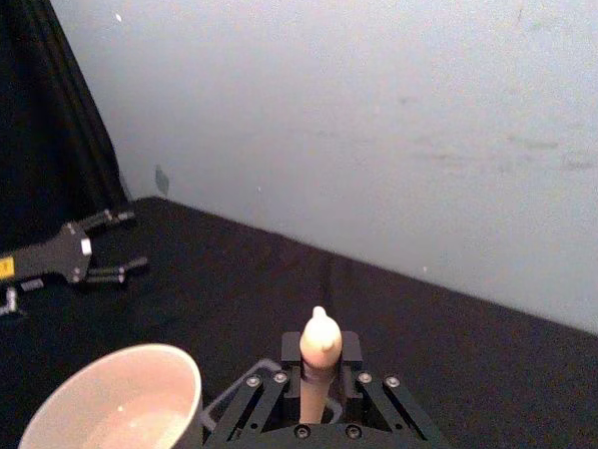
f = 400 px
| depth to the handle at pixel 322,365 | 146 millimetres |
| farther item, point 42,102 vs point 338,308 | point 42,102 |
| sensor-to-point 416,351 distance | 388 millimetres |
